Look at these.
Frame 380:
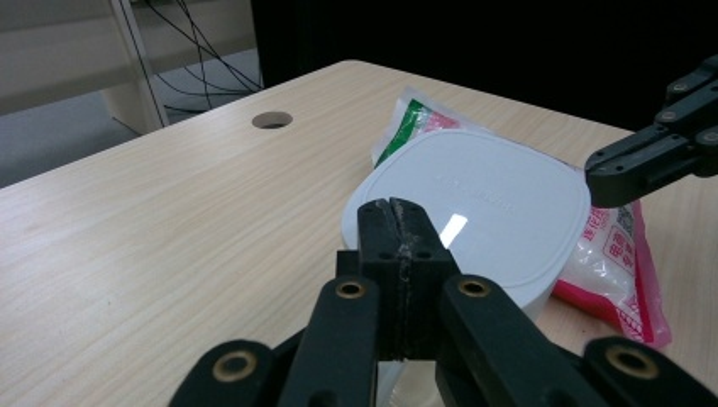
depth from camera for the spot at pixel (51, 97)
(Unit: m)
Its depth is about 1.259 m.

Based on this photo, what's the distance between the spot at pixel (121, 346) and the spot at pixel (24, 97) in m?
Estimated: 1.454 m.

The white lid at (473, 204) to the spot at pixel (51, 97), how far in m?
I get 1.616 m.

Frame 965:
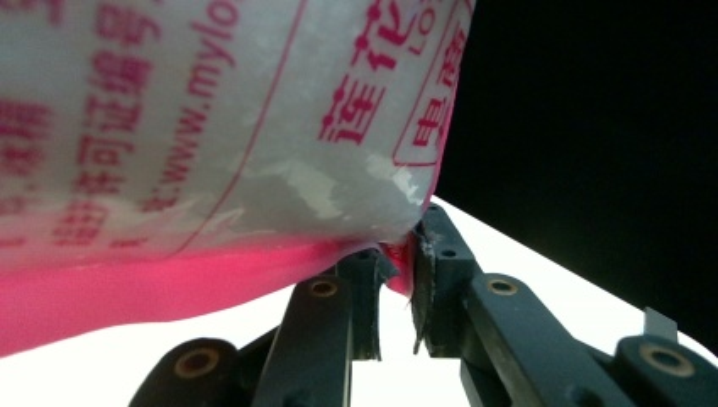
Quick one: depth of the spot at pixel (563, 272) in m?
I'd say 0.298 m.

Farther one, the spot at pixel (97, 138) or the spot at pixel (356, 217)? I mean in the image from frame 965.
My answer is the spot at pixel (356, 217).

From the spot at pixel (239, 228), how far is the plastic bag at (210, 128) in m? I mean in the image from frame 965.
Roughly 0.020 m in a straight line.

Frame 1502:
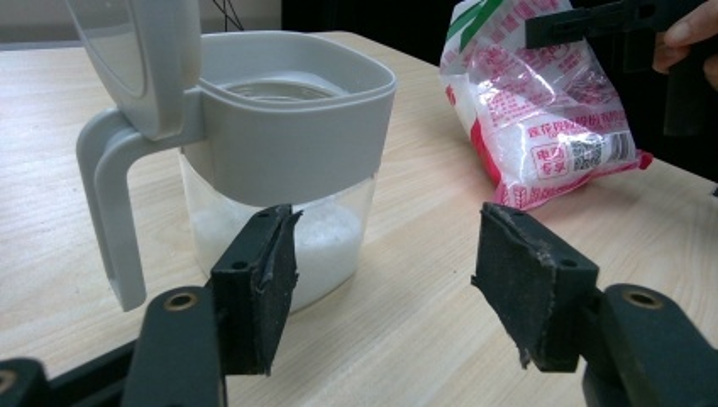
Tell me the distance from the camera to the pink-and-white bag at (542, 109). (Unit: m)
Estimated at 0.281 m.

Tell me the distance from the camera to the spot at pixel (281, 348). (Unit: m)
Estimated at 0.158 m.

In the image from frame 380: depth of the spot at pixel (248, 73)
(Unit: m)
The camera is 1.768 m from the spot at pixel (248, 73).

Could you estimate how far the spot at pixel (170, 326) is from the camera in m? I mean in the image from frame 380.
Depth: 0.223 m.

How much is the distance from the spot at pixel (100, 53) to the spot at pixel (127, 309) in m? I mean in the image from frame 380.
1.465 m or so.

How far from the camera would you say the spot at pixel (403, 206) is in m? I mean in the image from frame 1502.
It's 0.255 m away.

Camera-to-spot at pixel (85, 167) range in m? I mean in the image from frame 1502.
It's 0.115 m away.

